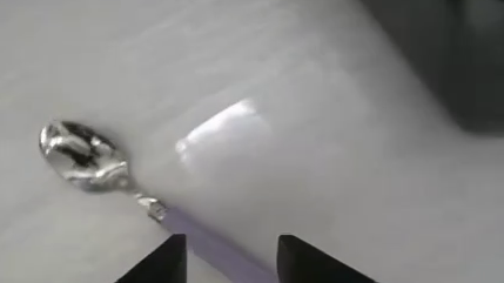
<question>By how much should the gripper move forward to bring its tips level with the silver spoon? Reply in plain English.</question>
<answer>Something like 10.4 centimetres.</answer>
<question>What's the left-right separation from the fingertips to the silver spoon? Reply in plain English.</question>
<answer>Close to 6.9 centimetres to the left.</answer>
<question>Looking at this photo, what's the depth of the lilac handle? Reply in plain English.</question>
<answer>Roughly 21.5 centimetres.</answer>
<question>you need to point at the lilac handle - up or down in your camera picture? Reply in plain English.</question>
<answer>Nudge it down.</answer>
